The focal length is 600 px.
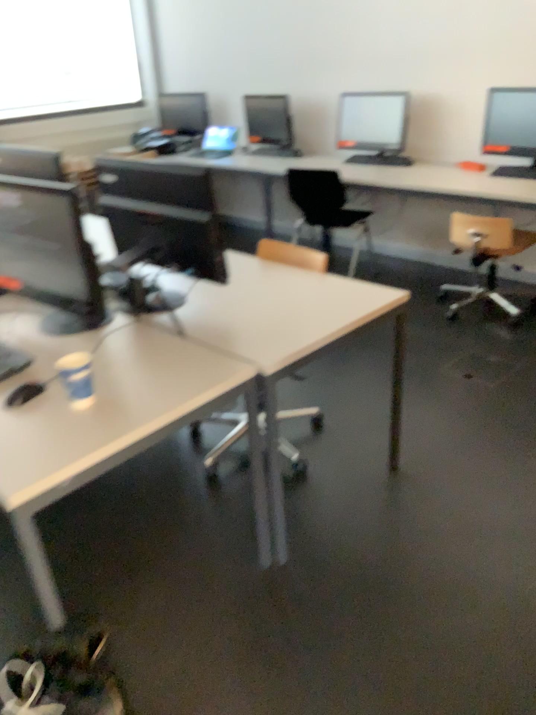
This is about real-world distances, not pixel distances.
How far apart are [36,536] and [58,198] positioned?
36.5 inches

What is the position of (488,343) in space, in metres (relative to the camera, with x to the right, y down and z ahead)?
(1.22, -0.03, 3.30)

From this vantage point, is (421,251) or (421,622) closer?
(421,622)

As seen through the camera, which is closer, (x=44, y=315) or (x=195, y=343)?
(x=195, y=343)

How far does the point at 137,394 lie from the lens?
5.05 ft

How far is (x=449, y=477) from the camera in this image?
7.54ft

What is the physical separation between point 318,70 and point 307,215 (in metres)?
1.21

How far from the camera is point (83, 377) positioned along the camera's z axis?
1555mm

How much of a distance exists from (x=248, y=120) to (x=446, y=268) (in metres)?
1.98

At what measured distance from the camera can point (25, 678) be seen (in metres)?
1.29

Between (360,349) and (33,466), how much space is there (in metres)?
2.33

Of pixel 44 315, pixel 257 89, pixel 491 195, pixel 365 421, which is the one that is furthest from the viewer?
pixel 257 89

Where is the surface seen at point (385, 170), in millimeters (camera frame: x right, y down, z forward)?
(799, -1208, 4062)

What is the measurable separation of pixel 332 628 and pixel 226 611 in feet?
1.04

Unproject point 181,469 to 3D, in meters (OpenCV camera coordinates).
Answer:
(-0.34, 0.48, 2.43)

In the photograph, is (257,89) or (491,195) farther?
(257,89)

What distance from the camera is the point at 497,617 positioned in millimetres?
1730

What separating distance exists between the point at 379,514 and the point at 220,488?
61 centimetres

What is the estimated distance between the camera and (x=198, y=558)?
1994mm

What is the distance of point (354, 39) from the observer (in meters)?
4.33

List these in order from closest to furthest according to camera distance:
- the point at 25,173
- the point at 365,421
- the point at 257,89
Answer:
the point at 25,173 → the point at 365,421 → the point at 257,89

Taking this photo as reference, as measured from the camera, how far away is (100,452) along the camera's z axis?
1.33m

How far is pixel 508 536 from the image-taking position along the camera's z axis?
1997mm
